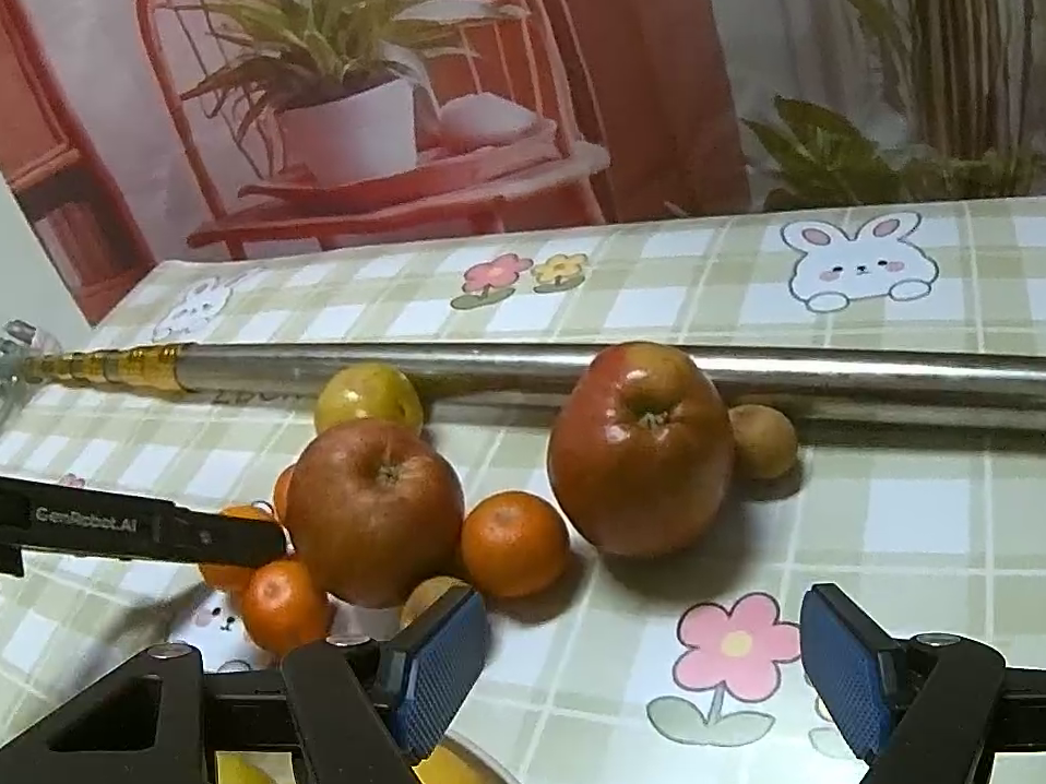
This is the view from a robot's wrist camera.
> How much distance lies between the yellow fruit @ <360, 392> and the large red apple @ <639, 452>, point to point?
Around 14.9 centimetres.
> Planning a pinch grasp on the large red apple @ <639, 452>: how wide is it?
My estimate is 6.1 centimetres.
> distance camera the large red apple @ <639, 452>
The camera is 25.4 centimetres from the large red apple @ <639, 452>.
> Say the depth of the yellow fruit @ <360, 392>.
Close to 33.9 centimetres.
